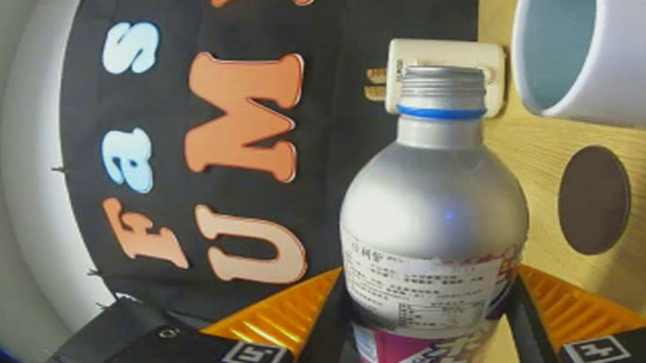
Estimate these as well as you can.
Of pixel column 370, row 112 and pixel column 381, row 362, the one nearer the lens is pixel column 381, row 362.
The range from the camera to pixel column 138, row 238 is 43.2 inches.
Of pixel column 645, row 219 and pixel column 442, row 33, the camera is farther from pixel column 442, row 33.
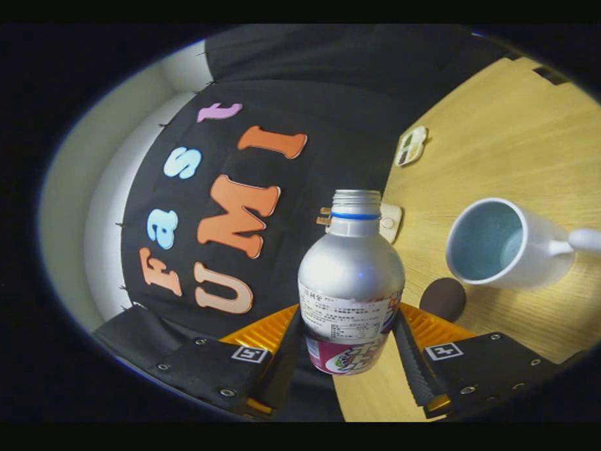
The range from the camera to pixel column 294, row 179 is 32.1 inches.
